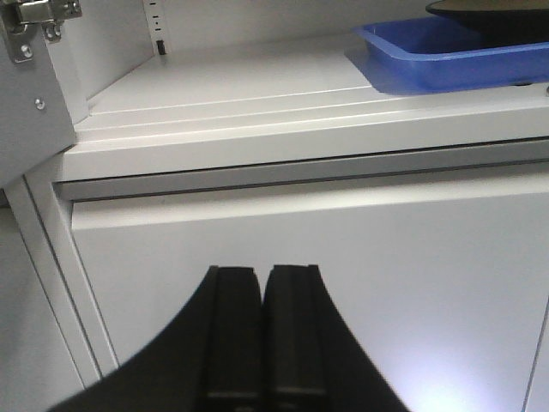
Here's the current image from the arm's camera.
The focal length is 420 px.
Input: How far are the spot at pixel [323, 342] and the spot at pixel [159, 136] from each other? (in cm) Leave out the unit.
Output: 28.8
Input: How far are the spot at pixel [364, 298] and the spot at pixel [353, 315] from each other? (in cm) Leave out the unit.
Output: 2.2
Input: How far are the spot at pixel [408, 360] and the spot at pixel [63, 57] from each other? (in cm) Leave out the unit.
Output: 42.6
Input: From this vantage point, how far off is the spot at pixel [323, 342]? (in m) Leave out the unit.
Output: 0.082
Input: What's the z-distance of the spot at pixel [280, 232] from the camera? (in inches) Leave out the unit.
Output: 14.0
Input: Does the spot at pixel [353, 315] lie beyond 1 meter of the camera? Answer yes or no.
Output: no
